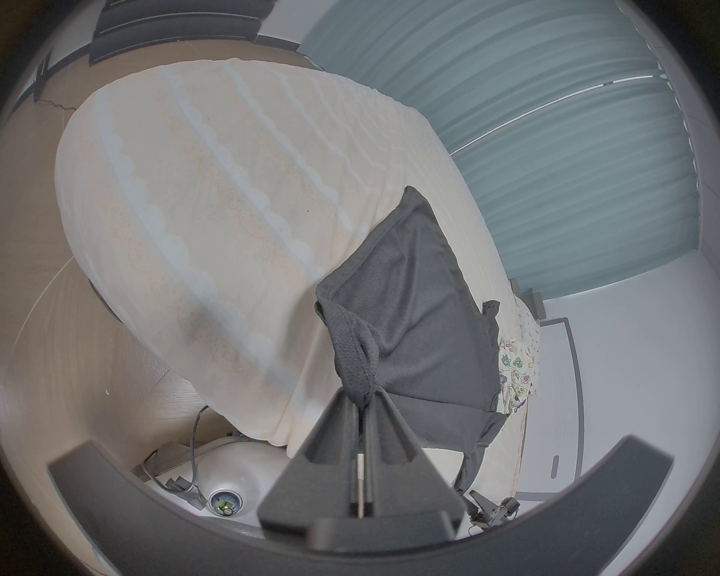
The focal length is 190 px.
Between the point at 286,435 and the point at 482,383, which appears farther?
the point at 482,383

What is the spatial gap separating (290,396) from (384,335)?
0.343 ft

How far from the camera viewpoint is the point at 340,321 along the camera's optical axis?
0.108m

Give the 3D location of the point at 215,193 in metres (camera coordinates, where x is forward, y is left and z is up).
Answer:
(0.118, 0.108, 0.071)

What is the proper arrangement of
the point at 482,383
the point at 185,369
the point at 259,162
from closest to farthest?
the point at 185,369, the point at 259,162, the point at 482,383

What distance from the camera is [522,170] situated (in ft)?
3.371

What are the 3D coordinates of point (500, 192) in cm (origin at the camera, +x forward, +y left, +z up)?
(122.7, -111.0, 75.0)

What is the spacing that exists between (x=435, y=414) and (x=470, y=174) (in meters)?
1.649

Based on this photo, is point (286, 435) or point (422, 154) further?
point (422, 154)

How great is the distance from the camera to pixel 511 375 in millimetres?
535

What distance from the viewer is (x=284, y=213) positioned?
157 mm

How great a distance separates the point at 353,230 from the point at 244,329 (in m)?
0.149

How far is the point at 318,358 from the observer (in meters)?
0.152

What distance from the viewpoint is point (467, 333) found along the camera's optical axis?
357 millimetres

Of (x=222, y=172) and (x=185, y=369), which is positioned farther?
(x=222, y=172)

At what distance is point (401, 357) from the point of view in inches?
8.25

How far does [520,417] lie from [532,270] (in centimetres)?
138.4

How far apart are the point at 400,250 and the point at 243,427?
25.4cm

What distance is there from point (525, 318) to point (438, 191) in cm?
137.8

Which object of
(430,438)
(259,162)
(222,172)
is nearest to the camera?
(222,172)

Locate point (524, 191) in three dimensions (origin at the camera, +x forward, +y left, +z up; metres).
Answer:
(1.117, -1.274, 0.743)

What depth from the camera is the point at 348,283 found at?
0.180m

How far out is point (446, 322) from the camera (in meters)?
0.302
